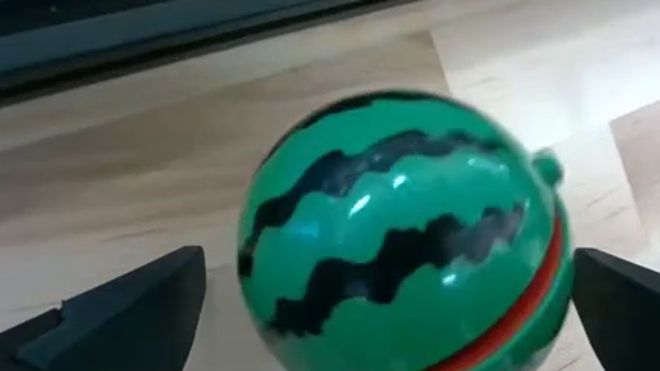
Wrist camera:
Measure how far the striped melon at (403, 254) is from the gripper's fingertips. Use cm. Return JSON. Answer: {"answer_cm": 3.1}
